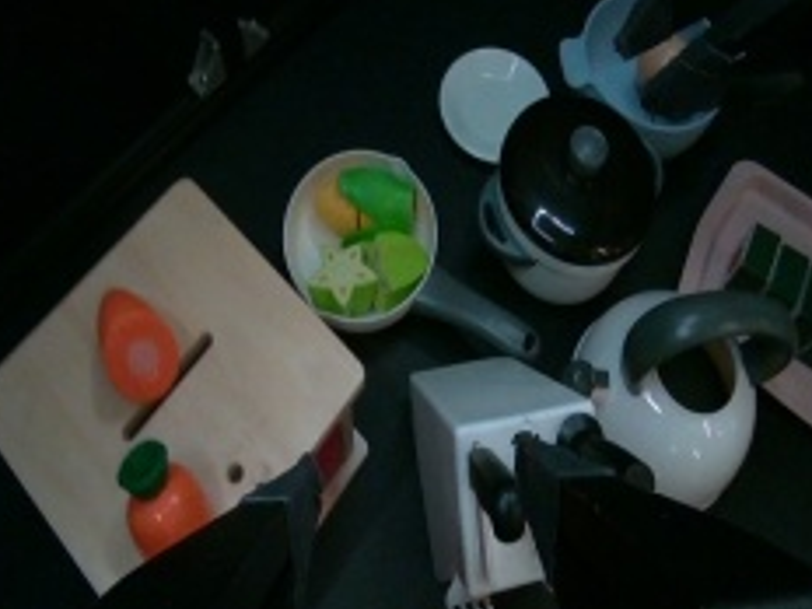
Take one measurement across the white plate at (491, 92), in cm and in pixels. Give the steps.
Real size ≈ 8.6 cm
Edges: (453, 139), (516, 55)
Size in pixels = √((516 - 453)² + (139 - 55)²) = 105 px
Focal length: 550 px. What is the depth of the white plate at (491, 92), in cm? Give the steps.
Distance from the camera = focal length × real size / size in pixels = 550 × 8.6 / 105 = 45.0 cm
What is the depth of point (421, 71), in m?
0.46
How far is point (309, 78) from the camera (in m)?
0.46
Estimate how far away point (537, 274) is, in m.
0.37
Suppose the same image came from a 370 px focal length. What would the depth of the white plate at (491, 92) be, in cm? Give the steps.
Distance from the camera = focal length × real size / size in pixels = 370 × 8.6 / 105 = 30.3 cm
